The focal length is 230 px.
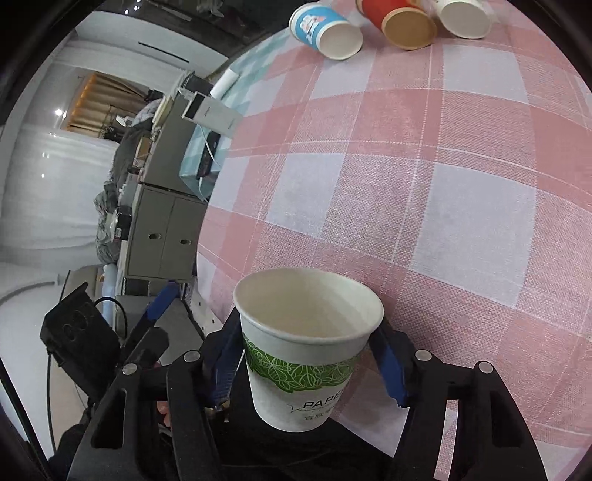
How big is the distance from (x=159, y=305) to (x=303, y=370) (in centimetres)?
22.8

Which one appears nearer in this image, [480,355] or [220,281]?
[480,355]

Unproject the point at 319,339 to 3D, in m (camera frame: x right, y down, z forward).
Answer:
(0.005, 0.029, 0.076)

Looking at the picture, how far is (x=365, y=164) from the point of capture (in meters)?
0.166

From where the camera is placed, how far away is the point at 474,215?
4.40 inches

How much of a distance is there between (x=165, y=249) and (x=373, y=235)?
1.087 metres

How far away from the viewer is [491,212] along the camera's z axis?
0.342 ft

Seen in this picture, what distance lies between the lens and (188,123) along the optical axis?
0.813 m

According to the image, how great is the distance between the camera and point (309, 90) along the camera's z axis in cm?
22.1

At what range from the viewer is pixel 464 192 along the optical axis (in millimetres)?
116

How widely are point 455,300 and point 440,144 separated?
108 mm

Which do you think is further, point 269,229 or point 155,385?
point 269,229

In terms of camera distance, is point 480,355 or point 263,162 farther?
point 263,162

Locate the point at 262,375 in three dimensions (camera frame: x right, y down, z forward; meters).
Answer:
(-0.019, 0.054, 0.091)

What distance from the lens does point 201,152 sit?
0.651 m

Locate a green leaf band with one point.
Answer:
[300,375]

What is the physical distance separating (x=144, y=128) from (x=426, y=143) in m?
2.005

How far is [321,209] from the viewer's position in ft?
0.619
